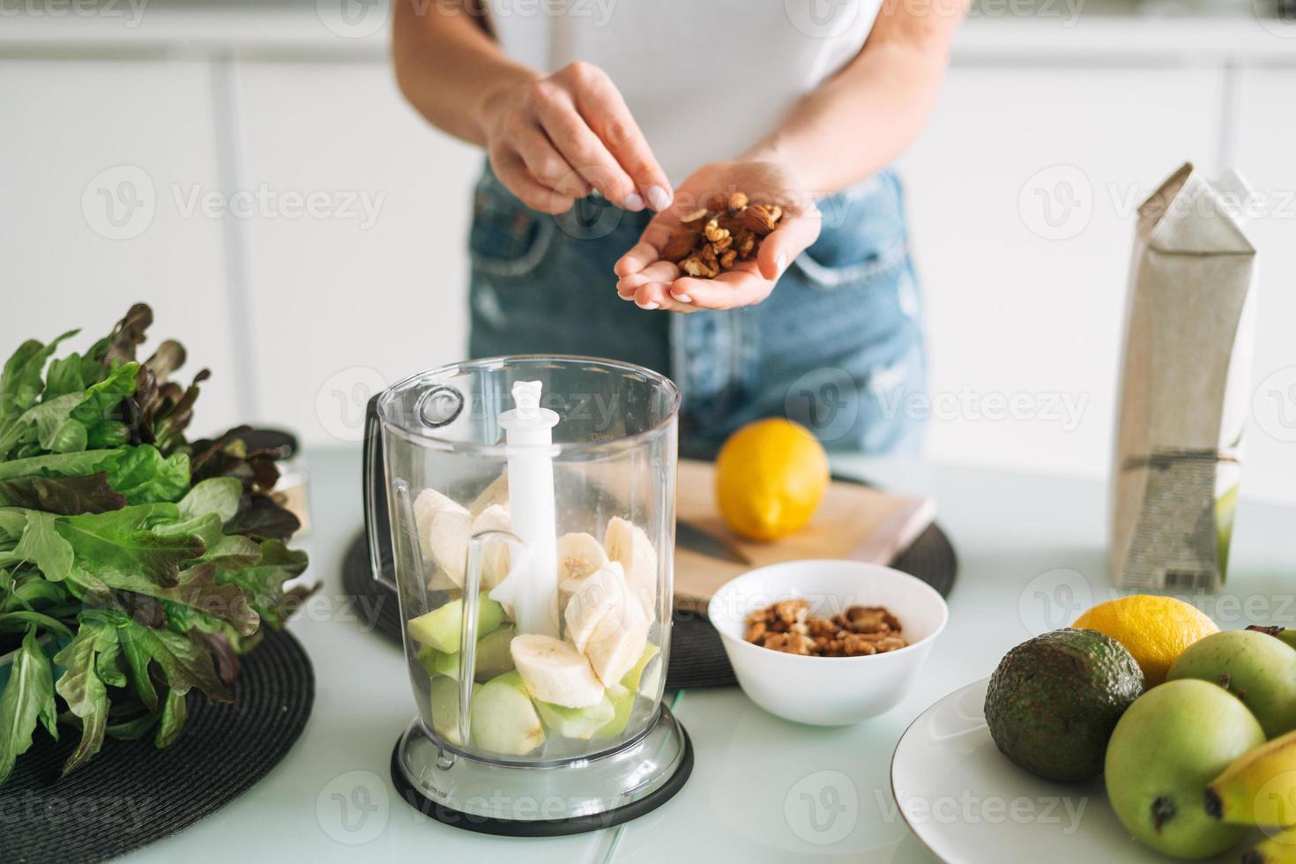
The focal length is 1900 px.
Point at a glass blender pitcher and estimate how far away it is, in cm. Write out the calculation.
Pixel: (532, 590)
Edge pixels: (516, 361), (547, 830)
Size in pixels = sqrt((547 - 516)^2 + (830 - 361)^2) = 470 px
Actual size: about 23.0 cm
Depth = focal length * actual size / size in pixels = 1900 * 23.0 / 470 = 93.0 cm
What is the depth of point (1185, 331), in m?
1.11
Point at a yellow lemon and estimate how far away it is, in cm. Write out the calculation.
Pixel: (1150, 629)
Edge pixels: (1077, 618), (1217, 632)
Size in pixels = sqrt((1217 - 1077)^2 + (632 - 618)^2) = 141 px
Actual size: about 6.9 cm
Depth = focal length * actual size / size in pixels = 1900 * 6.9 / 141 = 93.0 cm
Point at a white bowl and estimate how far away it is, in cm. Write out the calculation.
Pixel: (829, 675)
Edge pixels: (722, 639), (942, 629)
Size in pixels = sqrt((942 - 722)^2 + (639 - 629)^2) = 220 px
Actual size: about 11.6 cm
Depth = focal length * actual size / size in pixels = 1900 * 11.6 / 220 = 100.2 cm
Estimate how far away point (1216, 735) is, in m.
0.82
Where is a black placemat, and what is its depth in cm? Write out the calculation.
Pixel: (684, 634)
Edge pixels: (347, 592), (949, 592)
Size in pixels = 949 - 347 = 602 px
Actual size: about 36.2 cm
Depth = focal length * actual size / size in pixels = 1900 * 36.2 / 602 = 114.3 cm
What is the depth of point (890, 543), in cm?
119.9
